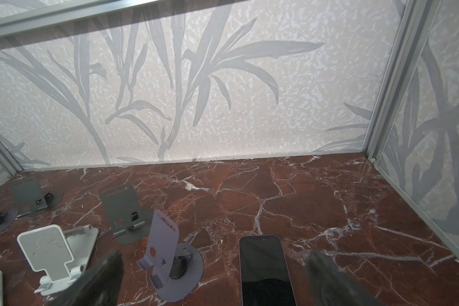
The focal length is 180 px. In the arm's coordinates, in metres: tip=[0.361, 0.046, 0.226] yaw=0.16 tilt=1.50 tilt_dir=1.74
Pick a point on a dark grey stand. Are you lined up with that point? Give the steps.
Dark grey stand: pixel (130, 218)
Spot straight below the gripper: below the picture
Offset right in the picture ≈ -0.187 m
Offset up in the picture ≈ 0.186 m
Picture right, in the arm's axes = (cos(yaw), sin(yaw)) = (cos(0.16), sin(0.16)) = (0.987, 0.159)
Picture up, in the arm's axes = (-sin(yaw), cos(yaw)) = (-0.159, 0.987)
Move = offset right × picture right + offset up × picture up = -0.187 × (0.987, 0.159) + 0.186 × (-0.159, 0.987) = (-0.214, 0.154) m
New position = tip + move = (0.361, 0.046) + (-0.214, 0.154) = (0.147, 0.200) m
Length of the move = √((-0.214)² + 0.154²) = 0.264 m
Lined up (within 0.02 m)? 0.264 ≥ 0.02, so no
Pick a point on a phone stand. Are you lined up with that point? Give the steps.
Phone stand: pixel (57, 252)
Spot straight below the gripper: below the picture
Offset right in the picture ≈ -0.284 m
Offset up in the picture ≈ 0.126 m
Picture right, in the arm's axes = (cos(yaw), sin(yaw)) = (cos(0.16), sin(0.16)) = (0.987, 0.159)
Picture up, in the arm's axes = (-sin(yaw), cos(yaw)) = (-0.159, 0.987)
Move = offset right × picture right + offset up × picture up = -0.284 × (0.987, 0.159) + 0.126 × (-0.159, 0.987) = (-0.300, 0.079) m
New position = tip + move = (0.361, 0.046) + (-0.300, 0.079) = (0.061, 0.125) m
Length of the move = √((-0.300)² + 0.079²) = 0.310 m
Lined up (within 0.02 m)? 0.310 ≥ 0.02, so no
